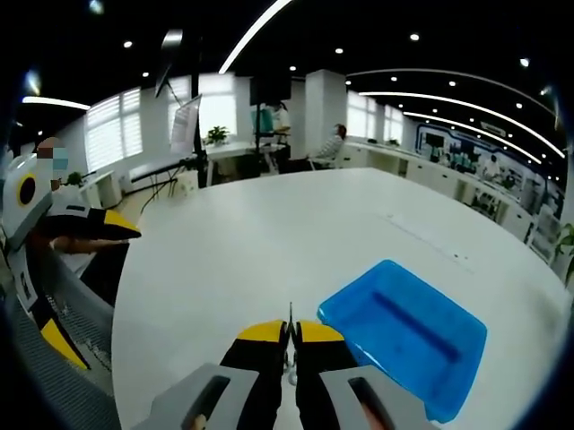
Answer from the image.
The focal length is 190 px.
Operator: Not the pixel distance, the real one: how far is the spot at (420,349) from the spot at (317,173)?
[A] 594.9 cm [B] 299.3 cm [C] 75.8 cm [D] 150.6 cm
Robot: [C]
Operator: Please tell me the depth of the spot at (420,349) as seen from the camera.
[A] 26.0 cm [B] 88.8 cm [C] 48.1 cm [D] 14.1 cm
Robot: [D]
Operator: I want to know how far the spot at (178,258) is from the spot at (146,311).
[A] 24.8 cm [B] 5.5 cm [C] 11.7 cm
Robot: [C]
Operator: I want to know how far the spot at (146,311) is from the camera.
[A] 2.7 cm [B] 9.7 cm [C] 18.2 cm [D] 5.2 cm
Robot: [C]
